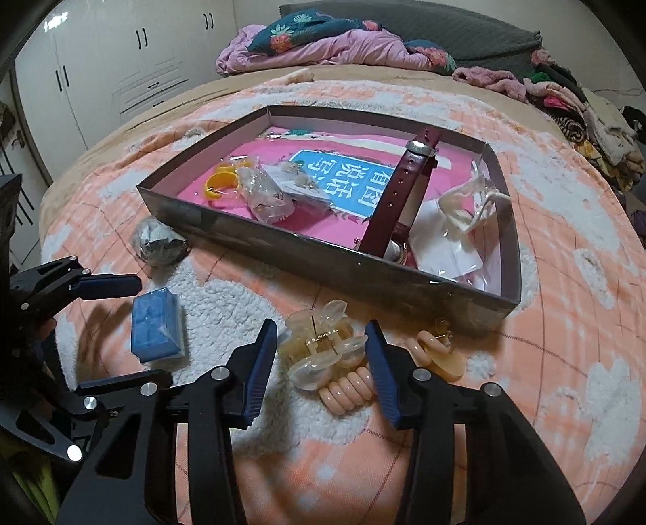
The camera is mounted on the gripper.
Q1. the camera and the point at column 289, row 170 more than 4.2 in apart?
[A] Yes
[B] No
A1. [A] Yes

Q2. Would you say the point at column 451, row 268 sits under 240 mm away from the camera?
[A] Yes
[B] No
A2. [A] Yes

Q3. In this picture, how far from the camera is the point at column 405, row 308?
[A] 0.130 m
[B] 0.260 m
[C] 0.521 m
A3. [A] 0.130 m

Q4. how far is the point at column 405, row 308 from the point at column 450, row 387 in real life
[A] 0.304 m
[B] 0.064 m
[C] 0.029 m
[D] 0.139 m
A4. [B] 0.064 m

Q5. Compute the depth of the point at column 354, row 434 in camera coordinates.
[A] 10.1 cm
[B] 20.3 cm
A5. [A] 10.1 cm

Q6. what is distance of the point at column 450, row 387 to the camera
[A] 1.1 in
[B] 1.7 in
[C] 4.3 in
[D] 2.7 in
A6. [D] 2.7 in

